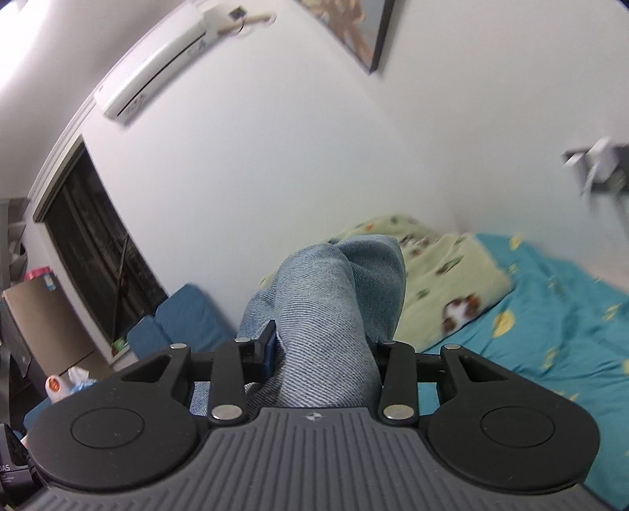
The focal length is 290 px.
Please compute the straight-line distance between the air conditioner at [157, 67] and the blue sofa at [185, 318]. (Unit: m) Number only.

1.299

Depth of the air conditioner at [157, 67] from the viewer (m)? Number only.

1.093

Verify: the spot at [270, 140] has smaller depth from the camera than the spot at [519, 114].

nope

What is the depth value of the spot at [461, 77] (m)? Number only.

0.512

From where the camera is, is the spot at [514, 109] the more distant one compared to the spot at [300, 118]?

nope

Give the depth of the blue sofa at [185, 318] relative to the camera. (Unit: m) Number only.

1.344

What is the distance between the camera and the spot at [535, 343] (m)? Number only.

0.358

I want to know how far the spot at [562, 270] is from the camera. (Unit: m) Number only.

0.445

